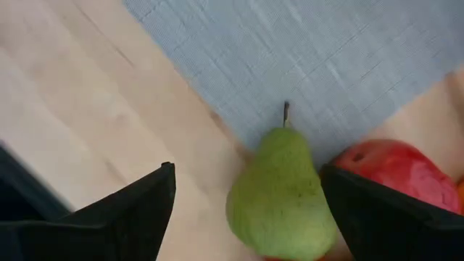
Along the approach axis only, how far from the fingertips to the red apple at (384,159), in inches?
Along where the gripper points, the separation between its tips and the red apple at (384,159) is 1.9 inches.
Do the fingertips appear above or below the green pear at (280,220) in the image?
In the image, the fingertips are above the green pear at (280,220).
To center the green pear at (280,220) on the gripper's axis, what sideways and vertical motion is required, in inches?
The alignment correction needed for the green pear at (280,220) in the gripper's frame is 0.8 inches right and 1.7 inches down.
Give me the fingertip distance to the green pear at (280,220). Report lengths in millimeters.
Right now, the green pear at (280,220) is 50 millimeters from the gripper tips.
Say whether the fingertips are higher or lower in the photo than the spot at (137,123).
In the photo, the fingertips appear lower than the spot at (137,123).
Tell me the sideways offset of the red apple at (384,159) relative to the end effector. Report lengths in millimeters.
Seen from the wrist camera, the red apple at (384,159) is offset from the fingertips by 95 millimeters right.
